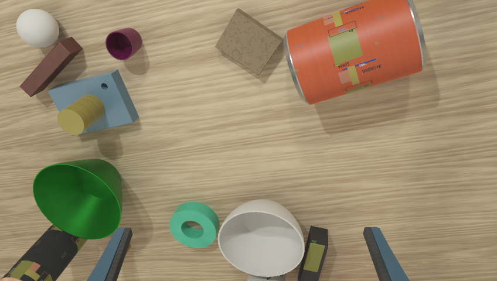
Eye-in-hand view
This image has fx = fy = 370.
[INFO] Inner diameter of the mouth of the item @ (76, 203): 4.5 inches
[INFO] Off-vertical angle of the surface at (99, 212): 27°
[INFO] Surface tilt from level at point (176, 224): 0°
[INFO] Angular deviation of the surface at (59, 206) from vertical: 25°
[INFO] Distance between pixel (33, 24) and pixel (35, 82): 2.9 inches
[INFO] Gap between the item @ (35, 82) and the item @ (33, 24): 0.2 inches
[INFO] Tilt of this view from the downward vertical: 30°
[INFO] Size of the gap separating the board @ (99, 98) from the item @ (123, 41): 1.0 inches
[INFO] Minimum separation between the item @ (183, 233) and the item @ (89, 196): 2.6 inches
